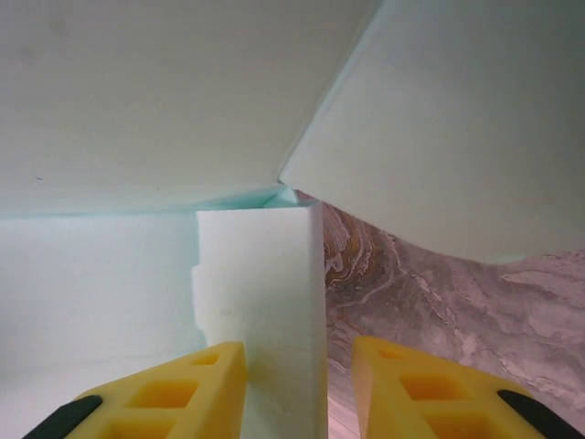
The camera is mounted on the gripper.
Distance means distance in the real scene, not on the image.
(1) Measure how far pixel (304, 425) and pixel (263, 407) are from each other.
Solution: 1.2cm.
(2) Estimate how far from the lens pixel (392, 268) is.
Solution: 17.0cm.
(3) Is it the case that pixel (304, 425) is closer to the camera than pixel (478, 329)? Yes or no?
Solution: Yes.
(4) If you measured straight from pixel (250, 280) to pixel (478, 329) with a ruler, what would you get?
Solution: 11.6cm.
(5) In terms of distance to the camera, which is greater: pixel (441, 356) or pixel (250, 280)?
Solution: Pixel (441, 356).
